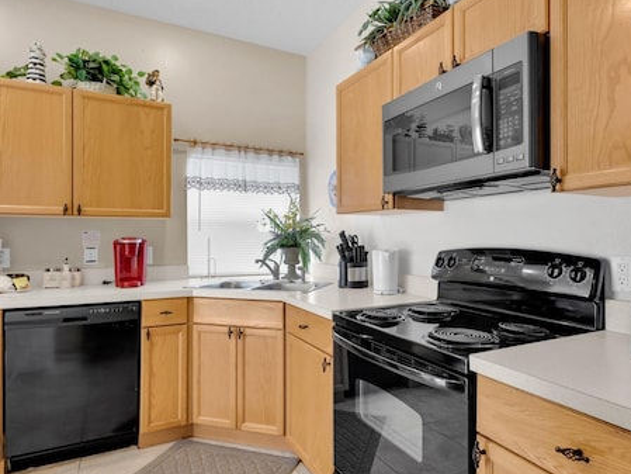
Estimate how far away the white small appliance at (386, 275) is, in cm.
235.0
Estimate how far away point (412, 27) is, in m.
1.998
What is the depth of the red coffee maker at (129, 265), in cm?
270.1
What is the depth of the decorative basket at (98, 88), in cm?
263.1
